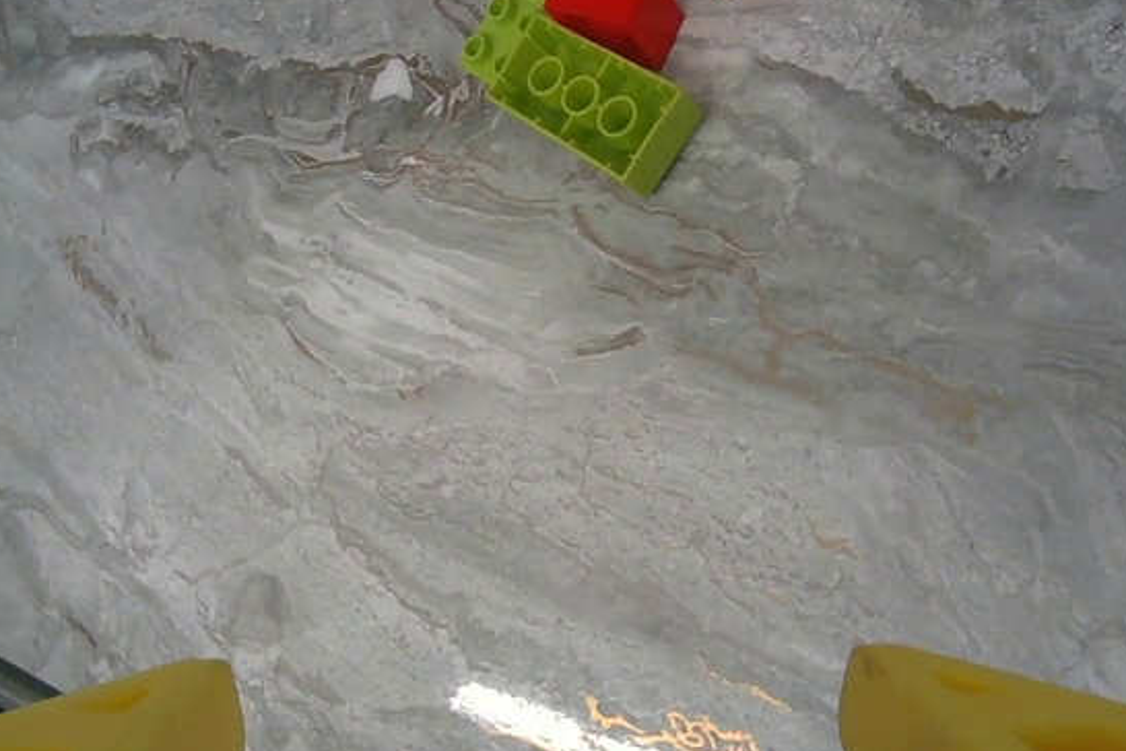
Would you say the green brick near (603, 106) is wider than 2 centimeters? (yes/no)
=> yes
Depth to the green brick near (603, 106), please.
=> 24.8 centimeters
